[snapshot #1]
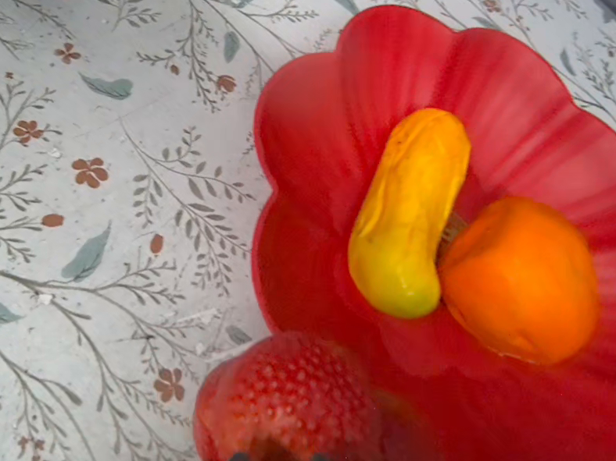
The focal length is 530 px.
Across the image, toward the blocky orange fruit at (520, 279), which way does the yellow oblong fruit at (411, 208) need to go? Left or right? right
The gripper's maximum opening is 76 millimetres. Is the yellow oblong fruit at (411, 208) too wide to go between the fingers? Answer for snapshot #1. no
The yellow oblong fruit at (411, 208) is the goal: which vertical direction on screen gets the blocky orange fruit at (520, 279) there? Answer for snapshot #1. up
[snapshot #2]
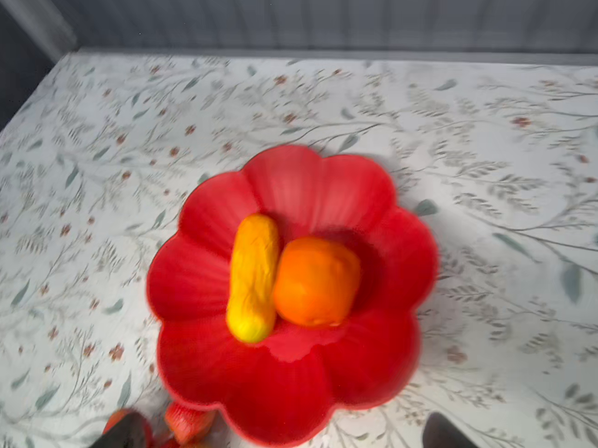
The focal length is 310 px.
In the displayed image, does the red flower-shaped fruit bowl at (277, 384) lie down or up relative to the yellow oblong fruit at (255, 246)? down
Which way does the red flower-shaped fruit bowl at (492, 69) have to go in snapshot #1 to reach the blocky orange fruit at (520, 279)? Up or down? down
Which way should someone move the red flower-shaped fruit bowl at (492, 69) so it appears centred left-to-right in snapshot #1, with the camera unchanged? left
